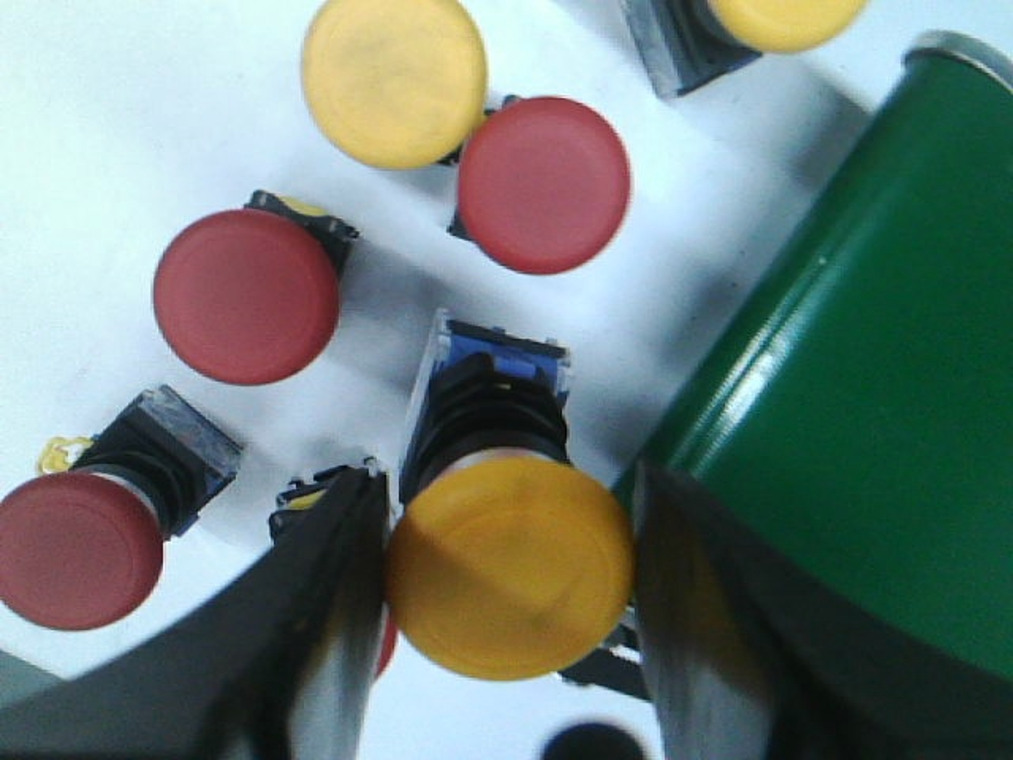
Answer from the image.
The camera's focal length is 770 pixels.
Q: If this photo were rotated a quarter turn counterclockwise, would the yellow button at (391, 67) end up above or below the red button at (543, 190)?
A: Below
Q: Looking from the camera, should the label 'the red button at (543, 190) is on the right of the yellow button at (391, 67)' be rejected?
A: No
